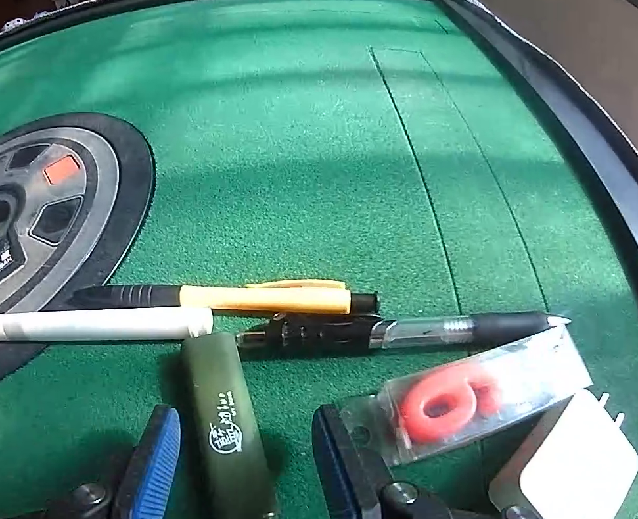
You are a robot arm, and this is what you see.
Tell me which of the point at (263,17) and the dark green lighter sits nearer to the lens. The dark green lighter
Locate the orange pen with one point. (229,297)
